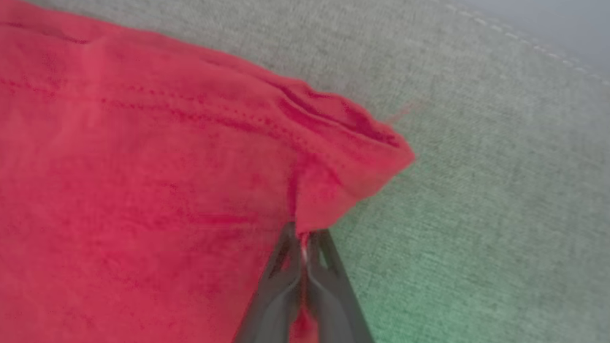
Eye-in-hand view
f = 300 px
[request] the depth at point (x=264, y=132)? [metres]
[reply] 0.116 m
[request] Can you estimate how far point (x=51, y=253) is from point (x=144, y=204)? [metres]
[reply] 0.042 m
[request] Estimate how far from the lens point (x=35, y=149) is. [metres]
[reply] 0.113 m
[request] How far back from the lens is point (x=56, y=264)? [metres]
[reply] 0.113 m
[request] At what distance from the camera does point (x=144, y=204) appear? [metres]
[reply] 0.117 m
